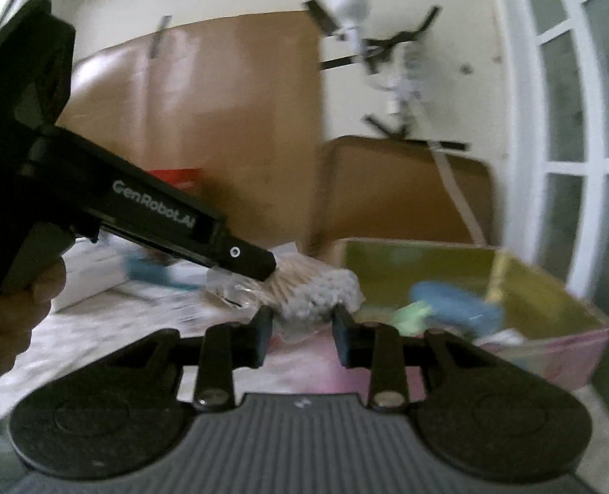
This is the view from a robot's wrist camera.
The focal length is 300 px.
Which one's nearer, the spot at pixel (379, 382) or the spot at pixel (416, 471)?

the spot at pixel (416, 471)

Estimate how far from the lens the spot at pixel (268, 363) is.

approx. 26 centimetres

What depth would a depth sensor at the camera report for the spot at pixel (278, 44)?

approx. 48 centimetres

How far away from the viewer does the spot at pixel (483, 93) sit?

approx. 47 centimetres

